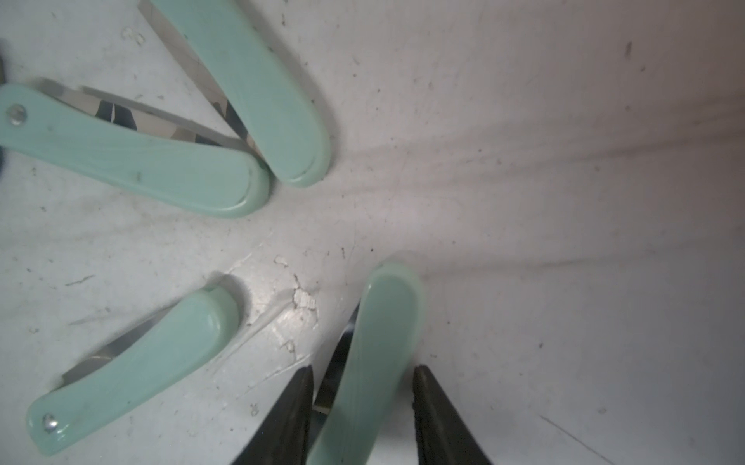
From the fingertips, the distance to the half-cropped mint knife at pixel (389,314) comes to 1.1 inches.
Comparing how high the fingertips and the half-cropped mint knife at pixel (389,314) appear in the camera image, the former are lower.
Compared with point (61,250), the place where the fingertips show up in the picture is lower.
